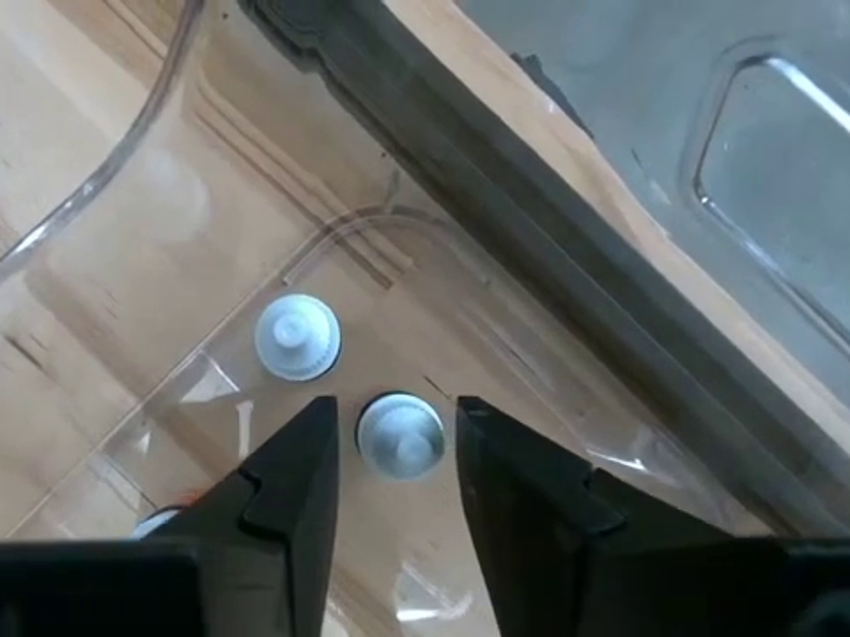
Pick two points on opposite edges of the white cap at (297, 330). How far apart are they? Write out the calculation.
Real size: about 1.7 cm
Endpoints: (297, 294), (297, 381)
Size in pixels = 381 - 294 = 87 px
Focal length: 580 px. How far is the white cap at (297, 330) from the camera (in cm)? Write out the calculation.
Depth = focal length * real size / size in pixels = 580 * 1.7 / 87 = 11.3 cm
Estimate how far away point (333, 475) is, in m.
0.09
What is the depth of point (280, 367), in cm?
10.9
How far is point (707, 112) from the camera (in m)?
0.16
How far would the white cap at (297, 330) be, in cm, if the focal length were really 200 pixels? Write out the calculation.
Depth = focal length * real size / size in pixels = 200 * 1.7 / 87 = 3.9 cm
